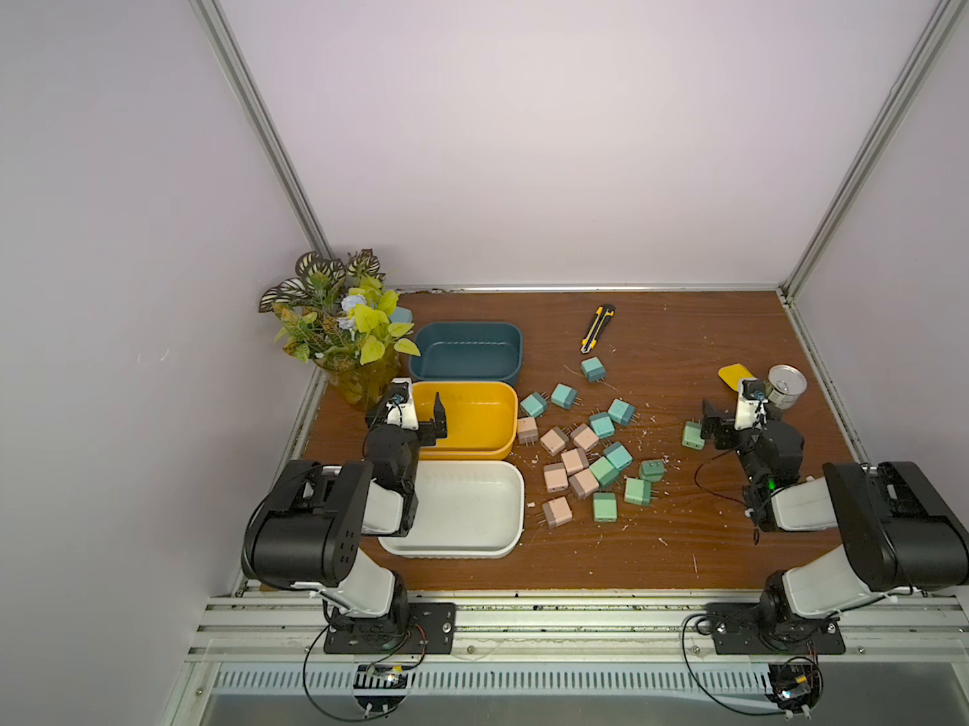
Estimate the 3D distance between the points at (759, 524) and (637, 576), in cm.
22.8
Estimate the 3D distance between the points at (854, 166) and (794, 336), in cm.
39.8
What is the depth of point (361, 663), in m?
0.727
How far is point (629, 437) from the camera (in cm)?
96.1
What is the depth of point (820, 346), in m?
1.161
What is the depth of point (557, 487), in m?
0.884
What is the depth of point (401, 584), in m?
0.699
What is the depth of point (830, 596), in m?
0.562
